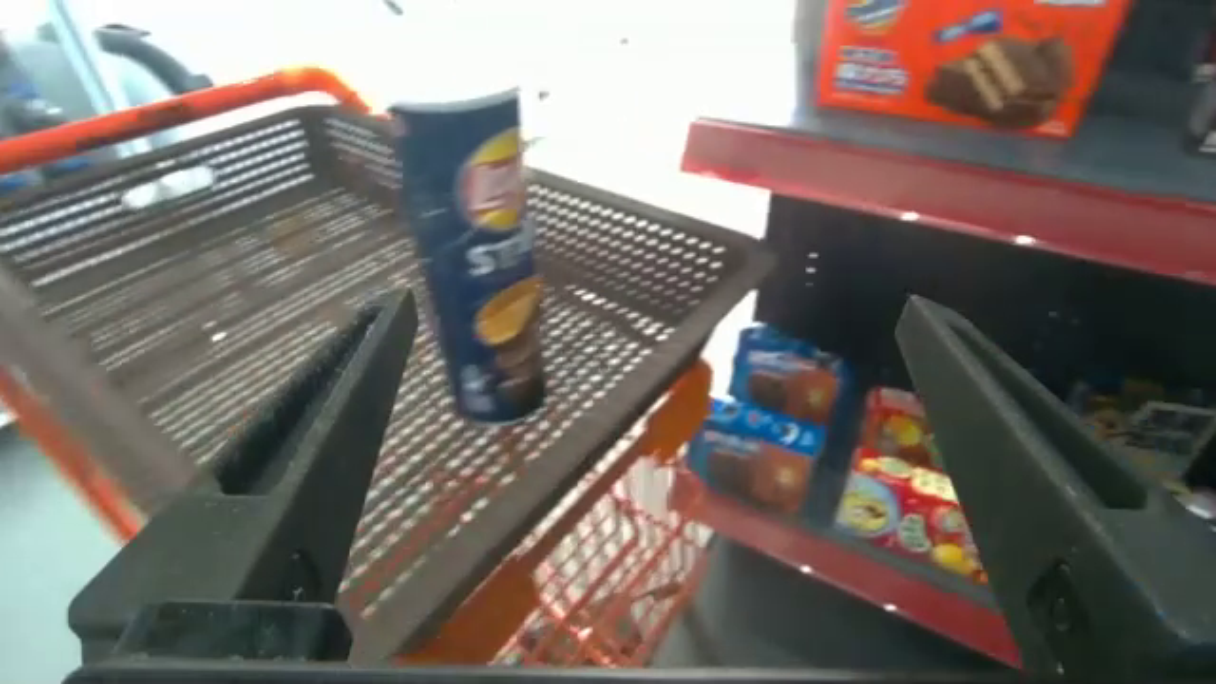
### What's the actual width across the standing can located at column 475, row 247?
5.5 centimeters

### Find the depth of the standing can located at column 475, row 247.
29.5 centimeters

